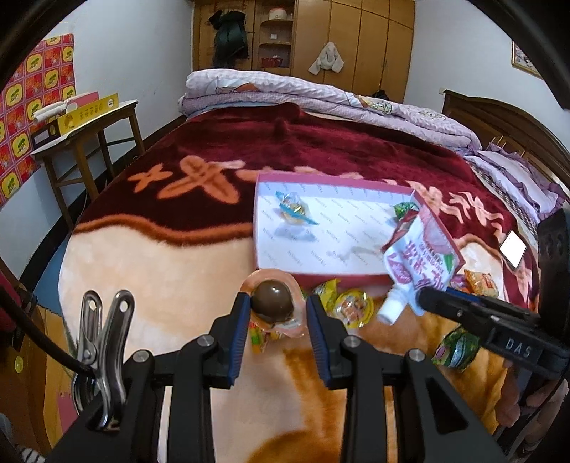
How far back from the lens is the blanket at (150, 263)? Maybe 22.2 cm.
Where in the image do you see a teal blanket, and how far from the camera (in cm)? I can't find the teal blanket in this picture.
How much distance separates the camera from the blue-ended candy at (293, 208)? The blue-ended candy at (293, 208) sits about 25.7 cm away.
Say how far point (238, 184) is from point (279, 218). 9.4 cm
